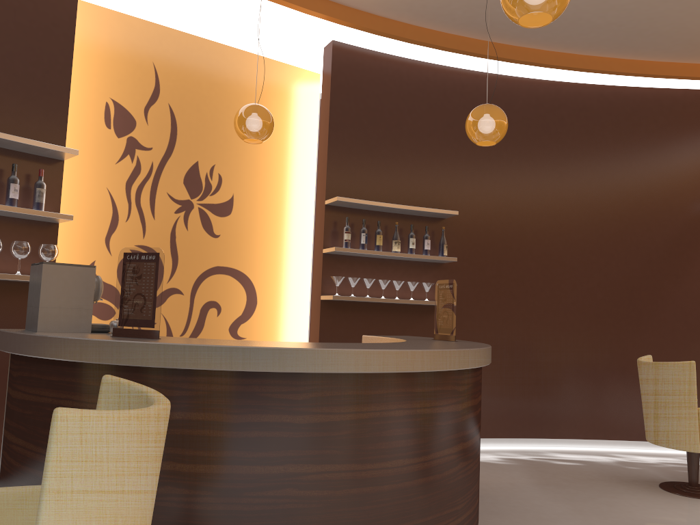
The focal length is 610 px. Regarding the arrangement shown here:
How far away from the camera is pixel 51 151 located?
158 inches

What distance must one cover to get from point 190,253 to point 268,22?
2.23 meters

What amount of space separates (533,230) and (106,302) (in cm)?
415

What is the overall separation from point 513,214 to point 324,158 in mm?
2045

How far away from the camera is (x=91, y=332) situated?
3098 millimetres

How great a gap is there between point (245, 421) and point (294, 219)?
3892 mm

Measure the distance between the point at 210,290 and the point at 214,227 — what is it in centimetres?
60

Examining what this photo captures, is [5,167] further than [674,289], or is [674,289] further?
[674,289]

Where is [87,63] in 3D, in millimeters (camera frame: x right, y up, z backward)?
(-2221, 1684, -5123)

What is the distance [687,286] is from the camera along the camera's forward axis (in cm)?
628

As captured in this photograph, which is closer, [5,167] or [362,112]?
[5,167]

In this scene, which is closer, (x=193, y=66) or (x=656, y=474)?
(x=656, y=474)

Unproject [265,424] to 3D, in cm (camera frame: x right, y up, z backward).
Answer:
(-35, -66, -249)

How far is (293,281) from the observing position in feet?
20.2

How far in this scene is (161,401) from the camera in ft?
5.48

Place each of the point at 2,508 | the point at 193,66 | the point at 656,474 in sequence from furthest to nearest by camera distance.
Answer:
1. the point at 193,66
2. the point at 656,474
3. the point at 2,508

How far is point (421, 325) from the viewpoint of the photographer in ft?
19.2

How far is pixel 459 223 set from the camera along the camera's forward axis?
6049mm

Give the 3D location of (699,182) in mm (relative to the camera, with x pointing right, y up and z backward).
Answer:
(3674, 844, -6370)

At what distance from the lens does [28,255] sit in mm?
3926

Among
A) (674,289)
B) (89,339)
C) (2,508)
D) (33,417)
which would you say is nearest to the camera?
(2,508)

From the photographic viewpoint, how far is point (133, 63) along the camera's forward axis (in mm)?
5345

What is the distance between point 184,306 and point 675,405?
4.10 metres
